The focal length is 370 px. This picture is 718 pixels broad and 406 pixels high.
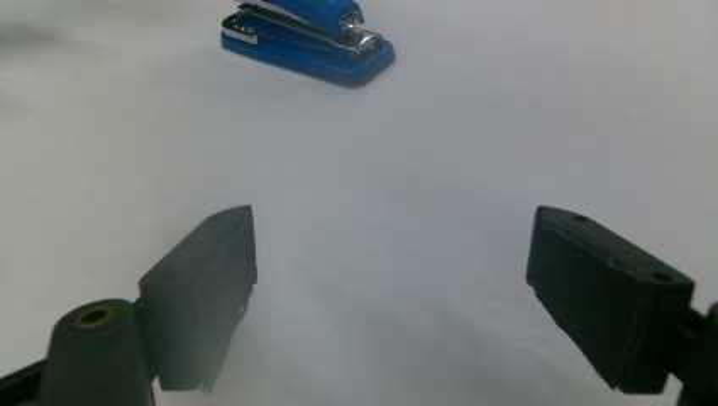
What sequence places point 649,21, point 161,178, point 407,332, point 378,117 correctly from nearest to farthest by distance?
point 407,332 < point 161,178 < point 378,117 < point 649,21

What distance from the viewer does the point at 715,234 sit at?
14.5 centimetres

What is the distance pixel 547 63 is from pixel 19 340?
301 millimetres

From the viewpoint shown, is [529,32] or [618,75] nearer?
[618,75]

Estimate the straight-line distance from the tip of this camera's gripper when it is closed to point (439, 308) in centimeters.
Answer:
4.3

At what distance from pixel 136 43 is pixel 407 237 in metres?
0.286

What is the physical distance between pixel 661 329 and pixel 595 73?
0.694 ft

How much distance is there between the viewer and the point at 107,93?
24.9 centimetres

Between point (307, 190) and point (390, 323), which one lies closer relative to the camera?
point (390, 323)

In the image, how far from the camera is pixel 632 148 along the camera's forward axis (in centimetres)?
18.0

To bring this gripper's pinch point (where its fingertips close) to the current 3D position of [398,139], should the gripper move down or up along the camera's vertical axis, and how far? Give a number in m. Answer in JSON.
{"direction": "up", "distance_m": 0.040}

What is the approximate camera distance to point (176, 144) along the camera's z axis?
20.7cm

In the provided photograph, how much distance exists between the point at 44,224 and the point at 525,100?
258 millimetres

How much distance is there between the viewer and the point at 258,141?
0.204m

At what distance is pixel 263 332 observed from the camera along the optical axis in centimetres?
13.2

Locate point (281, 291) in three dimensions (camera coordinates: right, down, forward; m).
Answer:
(-0.029, 0.035, 0.142)

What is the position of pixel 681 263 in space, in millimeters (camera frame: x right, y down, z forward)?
(122, 23, 138)

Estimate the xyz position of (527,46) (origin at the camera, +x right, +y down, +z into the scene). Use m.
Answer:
(0.115, -0.107, 0.250)

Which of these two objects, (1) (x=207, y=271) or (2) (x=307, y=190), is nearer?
(1) (x=207, y=271)

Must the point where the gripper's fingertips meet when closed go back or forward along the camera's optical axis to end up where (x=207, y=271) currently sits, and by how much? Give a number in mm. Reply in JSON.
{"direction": "back", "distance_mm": 44}

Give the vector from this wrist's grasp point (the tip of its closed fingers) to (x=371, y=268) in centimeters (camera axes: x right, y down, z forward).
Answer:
(-0.4, 2.0, 3.4)

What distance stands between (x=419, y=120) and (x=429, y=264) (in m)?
0.093

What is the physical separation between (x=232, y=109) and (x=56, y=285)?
128 millimetres

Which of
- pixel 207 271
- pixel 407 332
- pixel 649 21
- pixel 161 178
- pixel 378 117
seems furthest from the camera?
pixel 649 21

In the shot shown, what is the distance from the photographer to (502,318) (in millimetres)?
129

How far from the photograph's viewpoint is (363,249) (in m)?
0.152

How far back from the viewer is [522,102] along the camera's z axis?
21.0 cm
